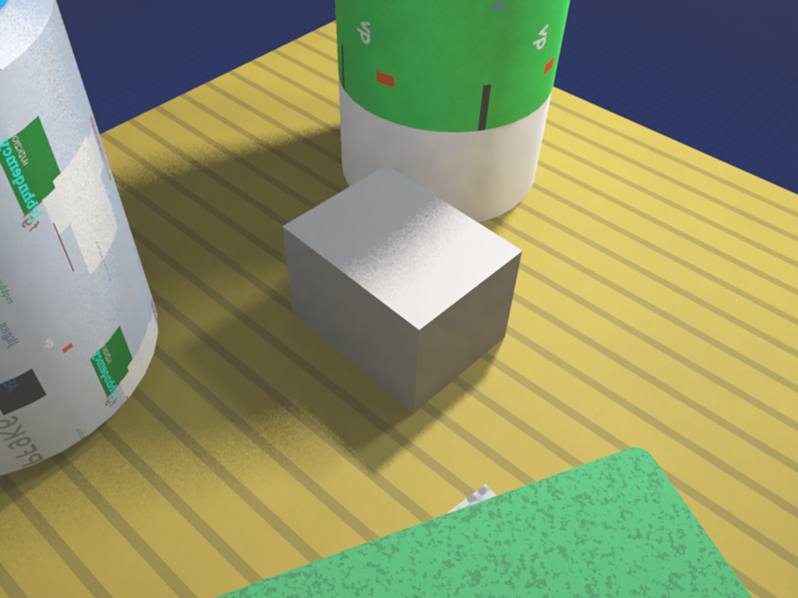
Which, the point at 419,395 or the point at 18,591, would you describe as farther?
the point at 419,395

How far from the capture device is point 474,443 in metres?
0.205

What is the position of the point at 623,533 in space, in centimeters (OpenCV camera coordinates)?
(4.7, 5.0, 15.6)

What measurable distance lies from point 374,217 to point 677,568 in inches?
4.66

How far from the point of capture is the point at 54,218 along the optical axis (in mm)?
158

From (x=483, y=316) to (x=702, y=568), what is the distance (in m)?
0.086

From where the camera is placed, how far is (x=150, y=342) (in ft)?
0.701

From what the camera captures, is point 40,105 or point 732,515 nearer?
point 40,105

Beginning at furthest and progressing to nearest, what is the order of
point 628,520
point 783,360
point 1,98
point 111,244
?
1. point 783,360
2. point 111,244
3. point 628,520
4. point 1,98

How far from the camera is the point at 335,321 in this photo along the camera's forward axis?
0.711 feet

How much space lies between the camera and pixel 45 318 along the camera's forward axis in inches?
6.57

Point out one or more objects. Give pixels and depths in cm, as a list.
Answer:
- block (400,283): 19.5 cm

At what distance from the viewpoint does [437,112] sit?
232 millimetres

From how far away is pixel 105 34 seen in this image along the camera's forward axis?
179.5 centimetres

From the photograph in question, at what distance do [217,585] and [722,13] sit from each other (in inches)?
84.46

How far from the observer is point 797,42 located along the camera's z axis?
1.850 m

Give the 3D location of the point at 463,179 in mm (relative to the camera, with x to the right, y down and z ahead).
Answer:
(22, -41, 252)

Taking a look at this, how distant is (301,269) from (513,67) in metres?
0.089
